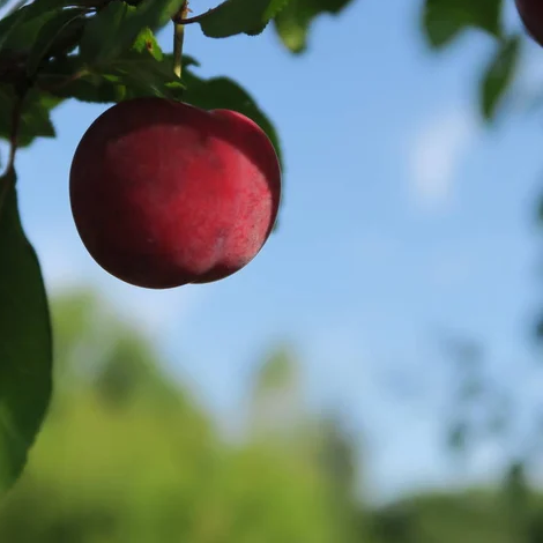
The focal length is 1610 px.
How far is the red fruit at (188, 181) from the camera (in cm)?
30.6
